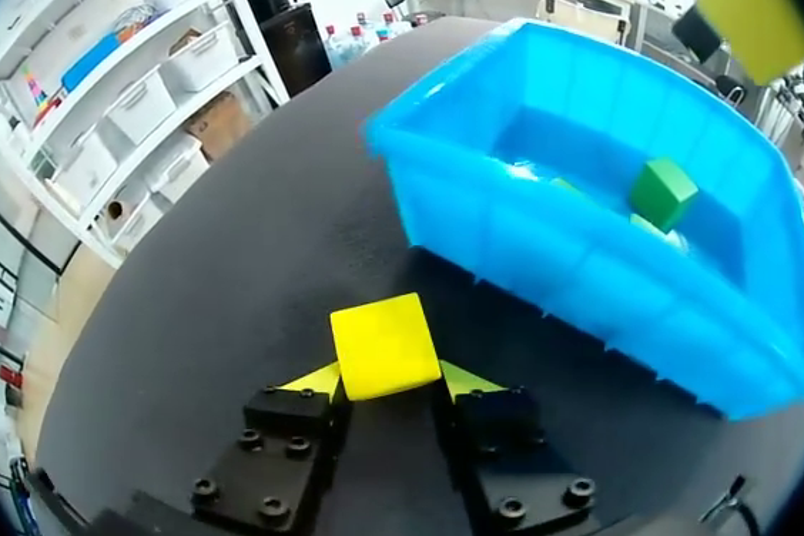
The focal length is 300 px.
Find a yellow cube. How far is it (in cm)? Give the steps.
Location: (382, 338)
Edge pixels: (338, 358), (429, 336)
Size in pixels = sqrt((429 - 338)^2 + (358 - 336)^2) = 94 px
True size: about 3.0 cm
Depth = focal length * true size / size in pixels = 300 * 3.0 / 94 = 9.6 cm
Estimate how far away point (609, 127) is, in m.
0.159
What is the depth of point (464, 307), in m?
0.131
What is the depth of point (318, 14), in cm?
145.1
